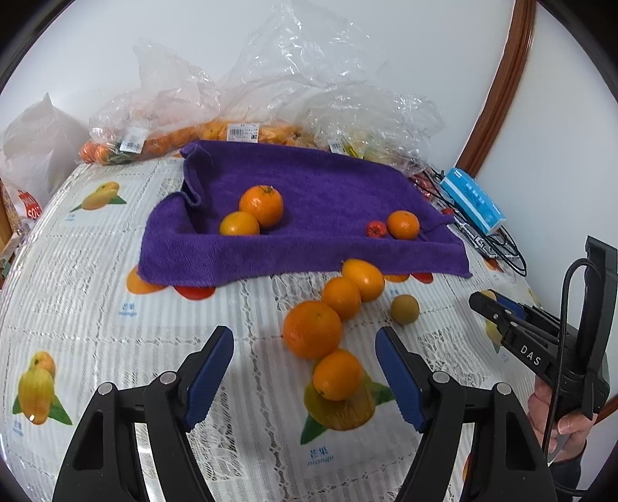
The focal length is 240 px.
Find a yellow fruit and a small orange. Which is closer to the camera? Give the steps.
Yellow fruit: pixel (361, 272), depth ≈ 19.9 cm
Small orange: pixel (342, 295), depth ≈ 17.7 cm
Depths: 17.7 < 19.9
Closer: small orange
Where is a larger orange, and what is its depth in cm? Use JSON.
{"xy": [312, 331], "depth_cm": 14.8}
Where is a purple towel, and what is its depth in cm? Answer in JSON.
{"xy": [331, 194], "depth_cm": 31.5}
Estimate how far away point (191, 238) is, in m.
0.16
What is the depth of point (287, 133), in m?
0.37
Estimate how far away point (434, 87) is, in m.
0.41
